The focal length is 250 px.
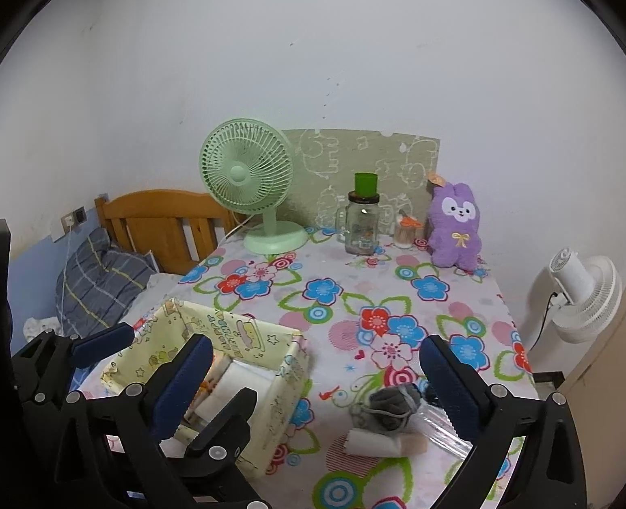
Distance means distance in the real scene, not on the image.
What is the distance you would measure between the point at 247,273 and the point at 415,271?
0.372 metres

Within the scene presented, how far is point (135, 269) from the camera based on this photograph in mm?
843

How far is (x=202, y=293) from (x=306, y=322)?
232mm

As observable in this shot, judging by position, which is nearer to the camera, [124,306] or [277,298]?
[277,298]

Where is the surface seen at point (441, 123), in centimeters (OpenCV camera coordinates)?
(32.1, -33.6, 51.0)

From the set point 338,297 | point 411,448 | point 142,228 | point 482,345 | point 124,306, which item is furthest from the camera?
point 142,228

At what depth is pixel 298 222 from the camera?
2.490ft

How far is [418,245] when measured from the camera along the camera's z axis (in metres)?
0.627

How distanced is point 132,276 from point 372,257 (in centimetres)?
89.8

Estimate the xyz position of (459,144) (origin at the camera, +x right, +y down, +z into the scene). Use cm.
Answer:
(37.4, -28.7, 52.0)

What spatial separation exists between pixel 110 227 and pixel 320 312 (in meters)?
1.264

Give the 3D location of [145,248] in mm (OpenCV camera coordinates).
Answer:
(-783, -35, 986)

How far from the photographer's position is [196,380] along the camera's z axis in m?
0.085

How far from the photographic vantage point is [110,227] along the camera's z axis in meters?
1.007

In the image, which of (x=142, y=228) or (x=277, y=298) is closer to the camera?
(x=277, y=298)

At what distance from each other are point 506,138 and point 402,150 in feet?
1.001

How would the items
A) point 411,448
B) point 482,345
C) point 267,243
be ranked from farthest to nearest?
point 267,243
point 482,345
point 411,448

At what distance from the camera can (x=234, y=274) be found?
1.751 feet

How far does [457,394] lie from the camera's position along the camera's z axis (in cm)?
6.7

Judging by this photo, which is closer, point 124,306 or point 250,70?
point 250,70

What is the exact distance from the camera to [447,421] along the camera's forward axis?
0.226 metres

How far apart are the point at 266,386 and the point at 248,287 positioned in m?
0.266

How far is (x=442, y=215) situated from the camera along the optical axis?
531 mm
